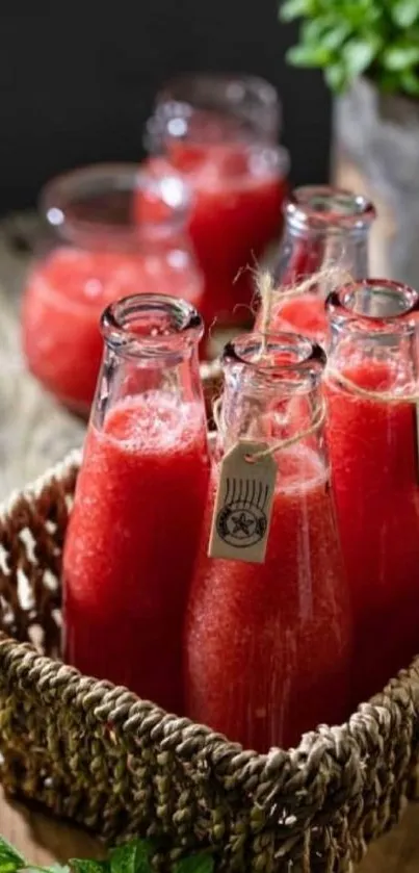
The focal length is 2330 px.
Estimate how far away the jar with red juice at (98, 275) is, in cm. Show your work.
Opposite edges: (87, 167), (87, 414)
Physical size ~ 14.9 cm
Size in pixels = 414 - 167 = 247 px
Depth = focal length * physical size / size in pixels = 2330 * 14.9 / 247 = 140.6 cm
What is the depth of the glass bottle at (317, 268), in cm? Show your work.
Opposite edges: (335, 188), (308, 336)
Physical size ~ 6.8 cm
Size in pixels = sqrt((335 - 308)**2 + (336 - 188)**2) = 150 px
Depth = focal length * physical size / size in pixels = 2330 * 6.8 / 150 = 105.6 cm
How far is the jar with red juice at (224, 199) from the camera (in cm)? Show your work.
Opposite edges: (204, 74), (245, 323)
Physical size ~ 16.5 cm
Size in pixels = sqrt((245 - 204)**2 + (323 - 74)**2) = 252 px
Depth = focal length * physical size / size in pixels = 2330 * 16.5 / 252 = 152.6 cm
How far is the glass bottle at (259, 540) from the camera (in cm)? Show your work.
Opposite edges: (269, 335), (266, 751)
Physical size ~ 16.8 cm
Size in pixels = sqrt((269 - 266)**2 + (751 - 335)**2) = 416 px
Depth = focal length * physical size / size in pixels = 2330 * 16.8 / 416 = 94.1 cm
